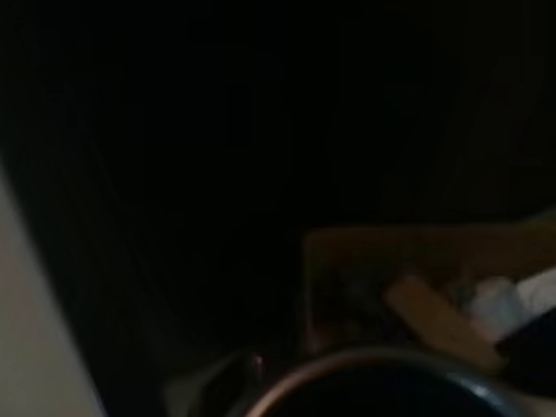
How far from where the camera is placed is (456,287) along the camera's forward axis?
77.0cm

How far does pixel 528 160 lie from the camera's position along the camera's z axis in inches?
34.26

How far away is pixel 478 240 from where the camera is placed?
76.2cm

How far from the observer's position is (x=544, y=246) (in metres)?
0.766

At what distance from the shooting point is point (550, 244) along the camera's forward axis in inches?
30.11

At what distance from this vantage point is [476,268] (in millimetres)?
774
